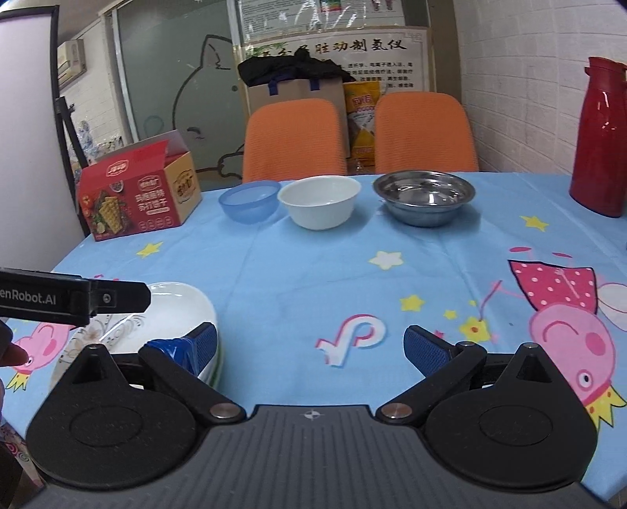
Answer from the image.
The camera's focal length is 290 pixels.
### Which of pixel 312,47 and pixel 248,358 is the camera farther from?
pixel 312,47

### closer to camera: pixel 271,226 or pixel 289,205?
pixel 289,205

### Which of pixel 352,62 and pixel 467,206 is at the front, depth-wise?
pixel 467,206

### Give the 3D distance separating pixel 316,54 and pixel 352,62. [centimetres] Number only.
17.8

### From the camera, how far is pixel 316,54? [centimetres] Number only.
116.1

